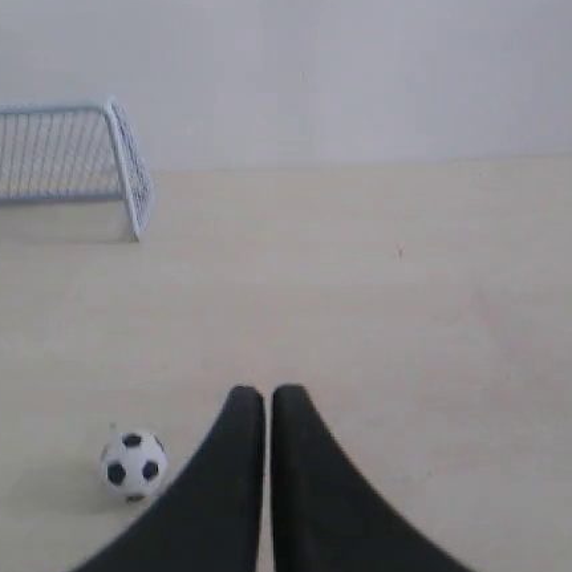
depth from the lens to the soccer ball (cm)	34.6
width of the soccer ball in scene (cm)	3.4
